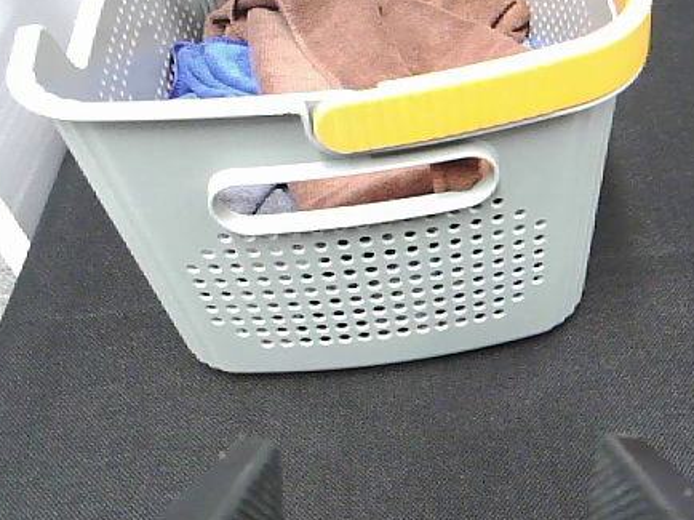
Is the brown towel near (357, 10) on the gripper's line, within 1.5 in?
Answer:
Nope.
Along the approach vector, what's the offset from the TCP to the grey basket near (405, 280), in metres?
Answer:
0.256 m.
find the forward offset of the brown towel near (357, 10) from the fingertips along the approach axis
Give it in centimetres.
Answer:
43.7 cm.
